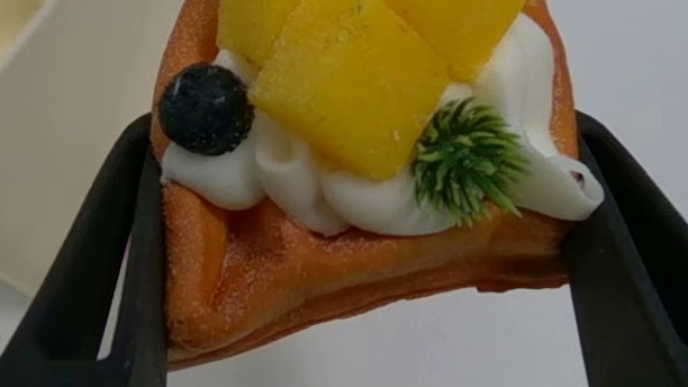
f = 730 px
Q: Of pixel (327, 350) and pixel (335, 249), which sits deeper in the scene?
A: Pixel (327, 350)
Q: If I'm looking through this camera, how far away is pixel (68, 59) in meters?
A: 0.183 metres
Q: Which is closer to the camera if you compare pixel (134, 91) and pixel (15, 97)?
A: Pixel (15, 97)
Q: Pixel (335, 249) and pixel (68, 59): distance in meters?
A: 0.114 metres
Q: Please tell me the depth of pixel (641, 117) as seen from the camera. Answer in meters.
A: 0.273 metres
